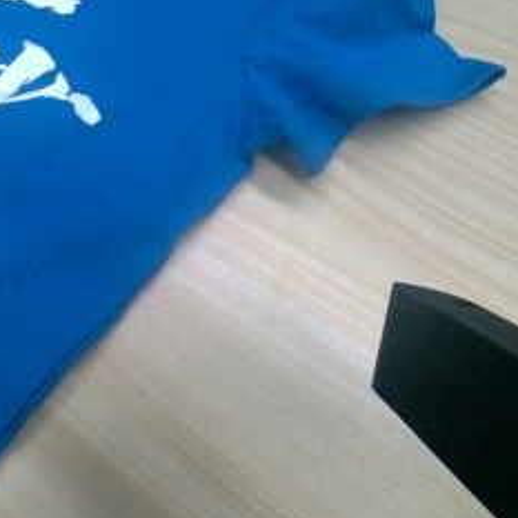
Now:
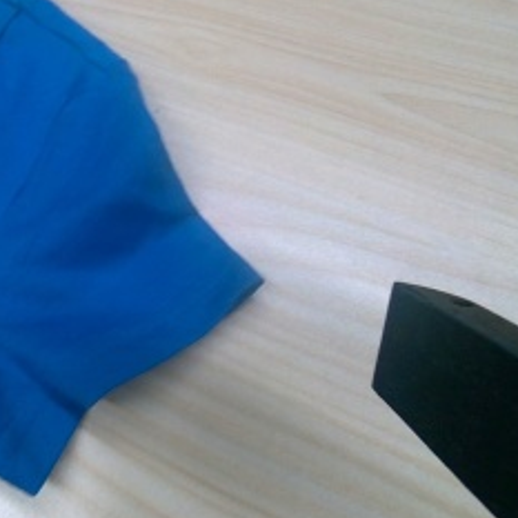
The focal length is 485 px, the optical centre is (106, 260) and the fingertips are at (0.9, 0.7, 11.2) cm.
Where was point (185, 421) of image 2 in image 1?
[425, 167]
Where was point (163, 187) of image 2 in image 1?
out of view
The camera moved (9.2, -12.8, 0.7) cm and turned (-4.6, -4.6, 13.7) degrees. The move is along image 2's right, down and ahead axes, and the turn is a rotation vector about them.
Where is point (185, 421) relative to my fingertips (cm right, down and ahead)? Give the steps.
In image 1: (425, 167)
Lens distortion: small
Corrected for the turn = (425, 167) rotated by (4.6, 4.6, -13.7) degrees = (454, 35)
Parallax in y = 35 - 421 = -386 px
Pixels from centre = 35 - 260 = -225 px
Depth = (focal length * move down - pixels from centre * move ahead) / parallax = (485 * (-12.8) - (-225) * 0.7) / (-386) = (-6208 - (-157.5)) / (-386) = -6050.5 / (-386) = 15.7 cm
Right of the camera = (x - centre x) * depth / focal length = (185 - 106) * 15.7 / 485 = 2.6 cm
Down from the camera = (y - centre y) * depth / focal length = (421 - 260) * 15.7 / 485 = 5.2 cm
From the fingertips = (right, down, depth) - fingertips = (2.6, 5.2, 15.7) - (0.9, 0.7, 11.2) = (1.7, 4.5, 4.5) cm
Is that point where the fingertips would close? no
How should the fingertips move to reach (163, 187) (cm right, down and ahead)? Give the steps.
In image 1: out of view, so can't triangulate
Depth: about 16.9 cm
Right of the camera = (x - centre x) * depth / focal length = (163 - 106) * 16.9 / 485 = 2.0 cm
Down from the camera = (y - centre y) * depth / focal length = (187 - 260) * 16.9 / 485 = -2.5 cm
From the fingertips = (right, down, depth) - fingertips = (2.0, -2.5, 16.9) - (0.9, 0.7, 11.2) = (1.1, -3.2, 5.7) cm
Is that point where the fingertips would close? no
